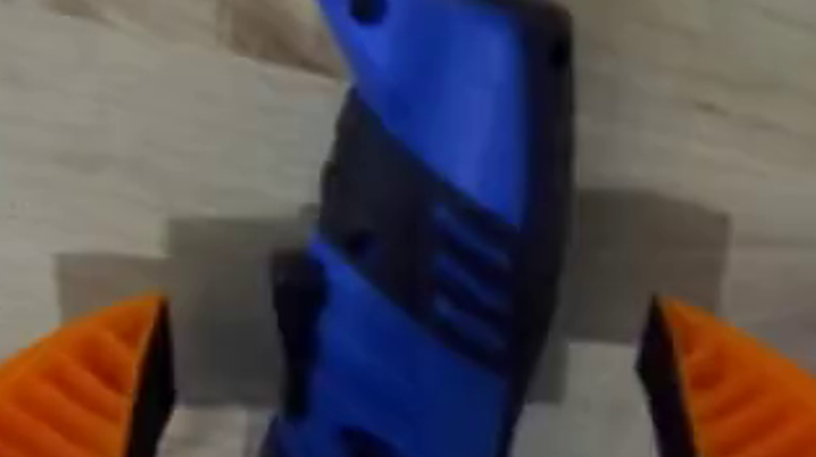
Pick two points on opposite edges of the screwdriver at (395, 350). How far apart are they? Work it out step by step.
True span ≈ 5.5 cm
Edges: (281, 332), (533, 372)
Apparent span = sqrt((533 - 281)^2 + (372 - 332)^2) = 255 px
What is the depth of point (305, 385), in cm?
18.8
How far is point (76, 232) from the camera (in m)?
0.213
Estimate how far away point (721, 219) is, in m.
0.213
